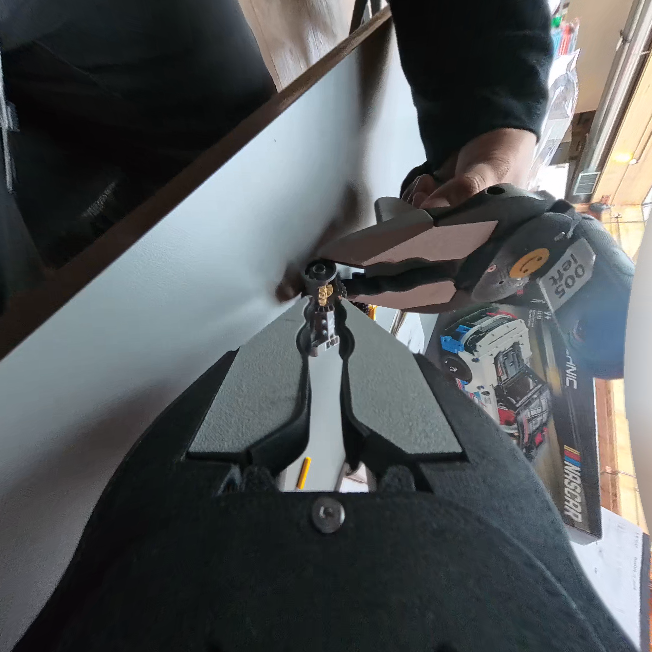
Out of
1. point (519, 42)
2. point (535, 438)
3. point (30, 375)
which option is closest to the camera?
point (30, 375)

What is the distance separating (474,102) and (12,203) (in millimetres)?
295

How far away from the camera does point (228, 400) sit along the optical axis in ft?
0.252

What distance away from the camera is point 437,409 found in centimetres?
7.5

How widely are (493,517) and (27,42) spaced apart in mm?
334

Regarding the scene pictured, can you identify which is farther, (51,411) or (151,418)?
(151,418)

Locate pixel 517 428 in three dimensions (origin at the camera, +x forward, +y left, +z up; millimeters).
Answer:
(432, -303, -162)

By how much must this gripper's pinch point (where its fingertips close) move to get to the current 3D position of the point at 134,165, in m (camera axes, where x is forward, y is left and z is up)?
(0.135, 0.201, 0.154)

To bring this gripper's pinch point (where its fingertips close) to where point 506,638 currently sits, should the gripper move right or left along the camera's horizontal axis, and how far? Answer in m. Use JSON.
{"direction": "right", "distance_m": 0.025}

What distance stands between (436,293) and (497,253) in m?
0.043

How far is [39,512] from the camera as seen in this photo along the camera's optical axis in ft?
0.275

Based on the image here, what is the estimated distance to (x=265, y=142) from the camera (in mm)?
133

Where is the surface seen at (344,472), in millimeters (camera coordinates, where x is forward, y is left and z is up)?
(285, -19, -153)

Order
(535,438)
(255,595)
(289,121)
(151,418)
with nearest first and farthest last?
1. (255,595)
2. (151,418)
3. (289,121)
4. (535,438)

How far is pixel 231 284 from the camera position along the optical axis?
13.1cm

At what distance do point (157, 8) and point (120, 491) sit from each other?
30.5cm

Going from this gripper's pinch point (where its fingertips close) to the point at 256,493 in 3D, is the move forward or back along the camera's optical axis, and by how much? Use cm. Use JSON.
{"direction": "back", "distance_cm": 10.0}

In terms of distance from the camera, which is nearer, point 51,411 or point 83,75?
point 51,411

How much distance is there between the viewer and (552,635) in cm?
3.8

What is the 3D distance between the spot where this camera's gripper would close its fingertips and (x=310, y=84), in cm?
12.7

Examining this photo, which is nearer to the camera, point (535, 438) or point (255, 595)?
point (255, 595)

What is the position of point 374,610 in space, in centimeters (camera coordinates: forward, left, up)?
(4.0, -0.7, -4.1)

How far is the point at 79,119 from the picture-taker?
0.230 metres

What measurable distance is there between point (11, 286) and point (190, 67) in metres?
0.218

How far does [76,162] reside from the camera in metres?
0.267

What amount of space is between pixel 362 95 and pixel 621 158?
732.4 centimetres

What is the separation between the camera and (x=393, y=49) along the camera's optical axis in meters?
0.227
